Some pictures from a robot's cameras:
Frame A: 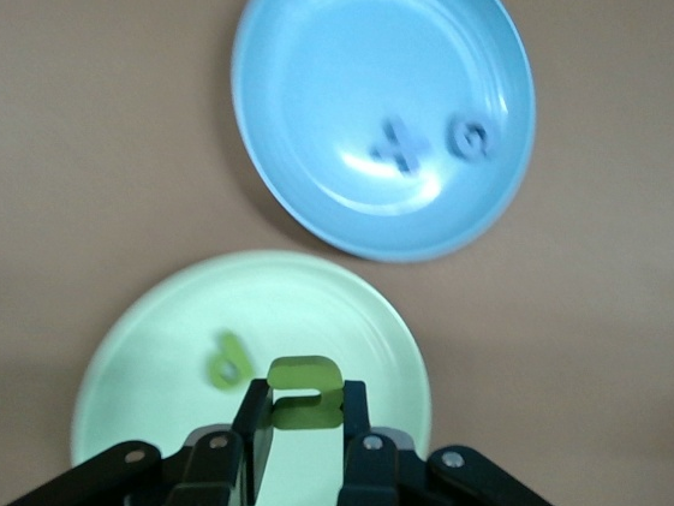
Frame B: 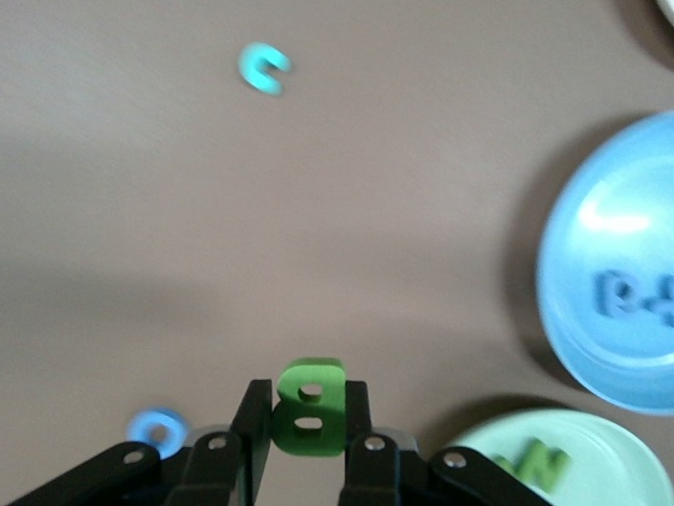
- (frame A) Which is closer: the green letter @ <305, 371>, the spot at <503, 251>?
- The green letter @ <305, 371>
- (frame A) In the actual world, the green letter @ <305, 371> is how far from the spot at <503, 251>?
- 231 mm
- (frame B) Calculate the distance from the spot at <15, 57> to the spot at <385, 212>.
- 233 mm
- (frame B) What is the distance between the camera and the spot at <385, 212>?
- 297 mm
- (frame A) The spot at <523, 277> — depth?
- 340 mm
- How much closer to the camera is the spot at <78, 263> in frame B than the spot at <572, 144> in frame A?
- 68 mm
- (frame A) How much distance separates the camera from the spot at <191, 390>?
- 265 mm
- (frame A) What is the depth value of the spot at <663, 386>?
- 384 mm
